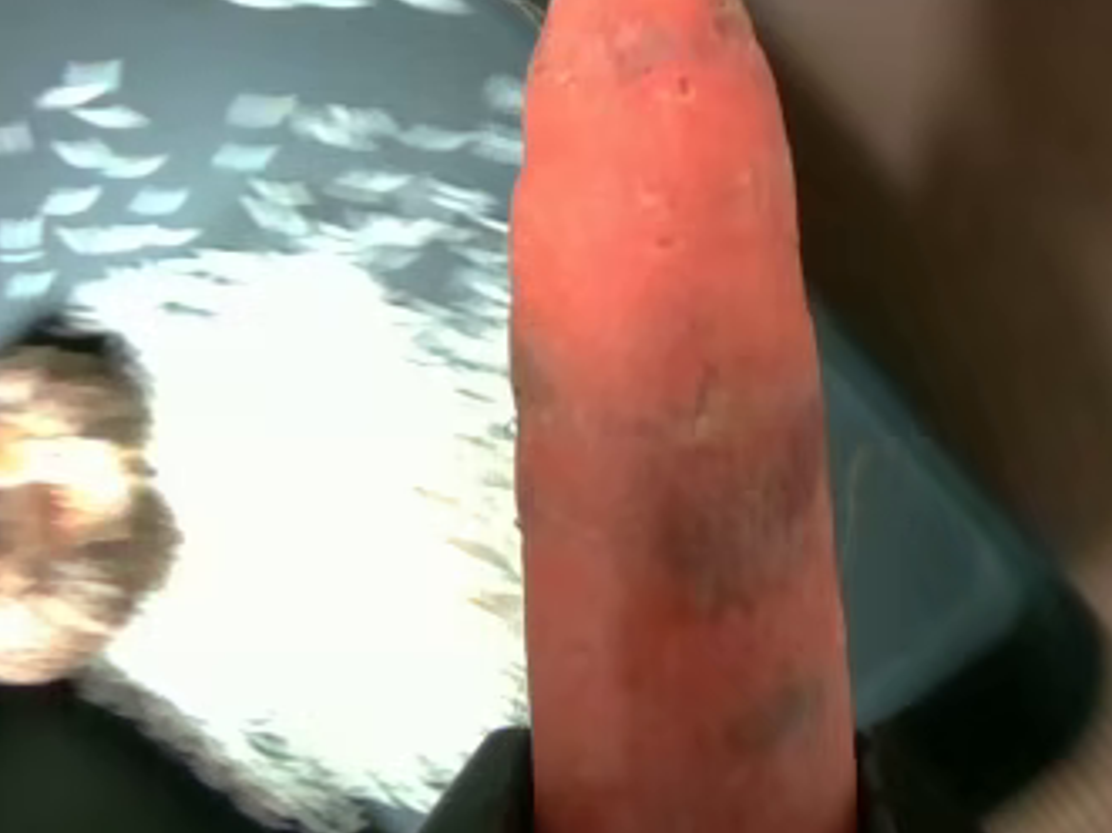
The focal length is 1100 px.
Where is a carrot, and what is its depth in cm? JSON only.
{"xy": [683, 612], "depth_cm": 7.9}
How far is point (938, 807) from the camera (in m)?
0.076
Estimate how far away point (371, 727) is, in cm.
23.4
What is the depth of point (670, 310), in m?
0.080
